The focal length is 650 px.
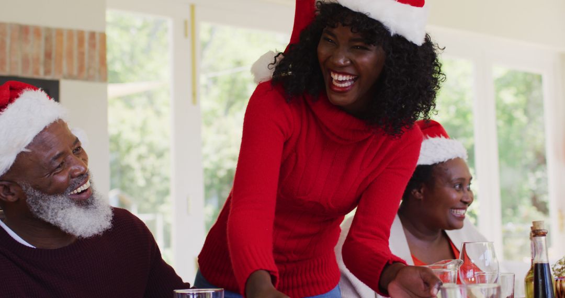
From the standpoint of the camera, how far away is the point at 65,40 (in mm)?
3436

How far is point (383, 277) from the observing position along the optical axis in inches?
60.8

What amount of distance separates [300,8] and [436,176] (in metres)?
1.21

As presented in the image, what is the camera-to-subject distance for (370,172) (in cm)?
172

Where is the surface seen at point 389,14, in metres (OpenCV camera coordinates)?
(0.25, -0.32, 1.54)

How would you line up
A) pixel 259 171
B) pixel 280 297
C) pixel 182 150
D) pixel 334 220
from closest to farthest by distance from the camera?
1. pixel 280 297
2. pixel 259 171
3. pixel 334 220
4. pixel 182 150

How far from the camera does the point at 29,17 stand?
132 inches

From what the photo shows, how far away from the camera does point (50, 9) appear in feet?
11.2

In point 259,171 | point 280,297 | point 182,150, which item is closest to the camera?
point 280,297

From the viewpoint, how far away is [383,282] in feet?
5.07

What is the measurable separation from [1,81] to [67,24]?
47cm

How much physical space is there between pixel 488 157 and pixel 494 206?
44cm

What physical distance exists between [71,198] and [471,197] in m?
1.66

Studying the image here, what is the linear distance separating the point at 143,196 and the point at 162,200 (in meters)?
0.22

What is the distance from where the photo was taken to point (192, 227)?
4141 millimetres

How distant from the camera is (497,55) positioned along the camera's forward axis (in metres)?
5.88

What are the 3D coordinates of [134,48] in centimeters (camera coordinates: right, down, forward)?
(-96, -65, 419)

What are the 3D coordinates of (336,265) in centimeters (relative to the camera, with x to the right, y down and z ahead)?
(16, 36, 199)

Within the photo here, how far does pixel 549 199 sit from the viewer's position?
6.28 m

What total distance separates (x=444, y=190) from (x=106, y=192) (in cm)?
182

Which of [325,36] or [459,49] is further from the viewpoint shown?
[459,49]

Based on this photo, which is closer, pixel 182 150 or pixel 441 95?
pixel 182 150

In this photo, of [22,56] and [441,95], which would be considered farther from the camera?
[441,95]
